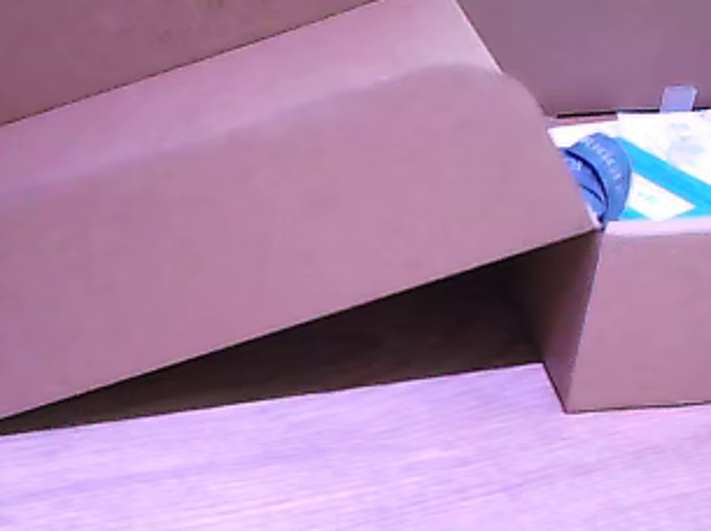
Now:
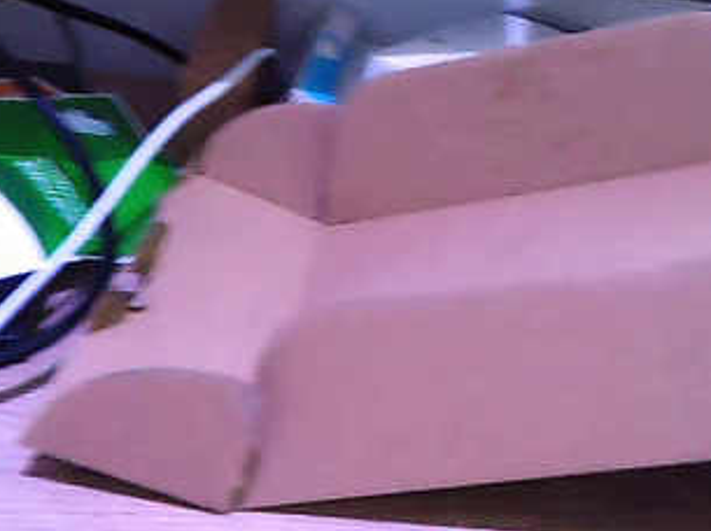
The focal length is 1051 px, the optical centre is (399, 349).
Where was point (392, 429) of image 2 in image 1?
[53, 331]
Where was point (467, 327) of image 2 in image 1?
[100, 210]
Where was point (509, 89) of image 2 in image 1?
out of view
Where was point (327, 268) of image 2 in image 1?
out of view
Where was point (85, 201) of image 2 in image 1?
out of view
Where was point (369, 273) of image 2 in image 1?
[34, 173]
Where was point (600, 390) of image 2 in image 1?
[252, 250]
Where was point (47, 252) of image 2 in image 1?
out of view
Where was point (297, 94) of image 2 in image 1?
out of view
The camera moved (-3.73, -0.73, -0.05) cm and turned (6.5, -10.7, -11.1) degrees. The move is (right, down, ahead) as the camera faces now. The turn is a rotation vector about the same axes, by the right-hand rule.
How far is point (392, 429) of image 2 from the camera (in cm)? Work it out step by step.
Same point in image 1: (53, 331)
Lens distortion: small
With the camera's turn undone = (53, 331) rotated by (-6.5, 10.7, 11.1) degrees = (257, 403)
Shift in x = 257 - 392 = -135 px
Pixels from centre = 257 - 399 = -142 px
Depth = (focal length · move right - pixels from centre · move ahead) / shift = (1051 · (-3.73) - (-142) · (-0.05)) / (-135) = (-3920.23 - 7.1) / (-135) = -3927.33 / (-135) = 29.1 cm
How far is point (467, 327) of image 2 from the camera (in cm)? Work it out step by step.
Same point in image 1: (100, 210)
Lens distortion: small
With the camera's turn undone = (100, 210) rotated by (-6.5, 10.7, 11.1) degrees = (324, 298)
Shift in x = 324 - 467 = -143 px
Pixels from centre = 324 - 399 = -75 px
Depth = (focal length · move right - pixels from centre · move ahead) / shift = (1051 · (-3.73) - (-75) · (-0.05)) / (-143) = (-3920.23 - 3.75) / (-143) = -3923.98 / (-143) = 27.4 cm
